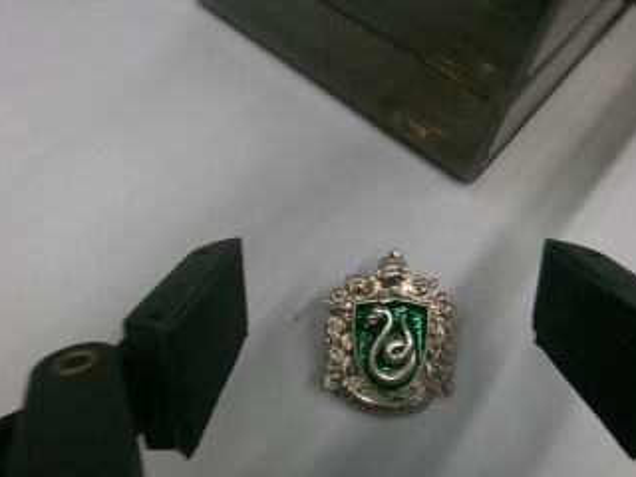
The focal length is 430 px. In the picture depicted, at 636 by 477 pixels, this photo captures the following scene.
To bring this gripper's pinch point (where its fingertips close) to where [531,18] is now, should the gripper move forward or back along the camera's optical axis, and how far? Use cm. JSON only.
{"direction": "back", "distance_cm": 2.9}

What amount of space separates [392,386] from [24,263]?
11.0 cm

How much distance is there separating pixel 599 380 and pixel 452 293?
54 millimetres

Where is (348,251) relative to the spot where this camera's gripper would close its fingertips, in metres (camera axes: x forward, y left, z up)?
(0.017, 0.010, 0.004)

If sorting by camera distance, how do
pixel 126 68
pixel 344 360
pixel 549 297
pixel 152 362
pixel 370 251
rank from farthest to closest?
pixel 126 68
pixel 370 251
pixel 344 360
pixel 549 297
pixel 152 362

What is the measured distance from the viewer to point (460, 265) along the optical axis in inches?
5.01

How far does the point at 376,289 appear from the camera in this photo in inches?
4.29

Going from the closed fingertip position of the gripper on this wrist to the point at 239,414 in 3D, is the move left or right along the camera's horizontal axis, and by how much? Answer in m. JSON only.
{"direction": "left", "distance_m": 0.039}

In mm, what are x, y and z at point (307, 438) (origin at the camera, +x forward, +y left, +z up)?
(109, 3, -50)

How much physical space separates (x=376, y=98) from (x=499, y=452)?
107 mm

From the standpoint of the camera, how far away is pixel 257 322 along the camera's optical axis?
4.78 inches

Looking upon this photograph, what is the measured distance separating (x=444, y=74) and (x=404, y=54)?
0.041 ft

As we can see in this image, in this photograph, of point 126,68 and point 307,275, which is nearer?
point 307,275

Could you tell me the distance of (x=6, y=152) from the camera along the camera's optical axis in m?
0.15

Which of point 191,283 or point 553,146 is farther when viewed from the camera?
point 553,146

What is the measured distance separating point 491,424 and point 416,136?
86 millimetres

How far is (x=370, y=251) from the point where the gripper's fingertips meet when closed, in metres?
0.02

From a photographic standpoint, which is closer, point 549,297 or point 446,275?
point 549,297

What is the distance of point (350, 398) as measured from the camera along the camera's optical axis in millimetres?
108

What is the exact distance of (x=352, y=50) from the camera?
128 mm

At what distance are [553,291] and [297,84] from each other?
0.373ft

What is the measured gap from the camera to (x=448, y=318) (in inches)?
4.33

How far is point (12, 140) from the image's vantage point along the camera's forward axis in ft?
0.49

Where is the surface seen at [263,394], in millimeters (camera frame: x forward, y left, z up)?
(113, 14, -41)

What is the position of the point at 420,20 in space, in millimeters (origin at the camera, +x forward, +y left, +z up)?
(103, -25, 53)

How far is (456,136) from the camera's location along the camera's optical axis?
0.12 m

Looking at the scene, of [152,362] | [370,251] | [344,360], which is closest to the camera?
[152,362]
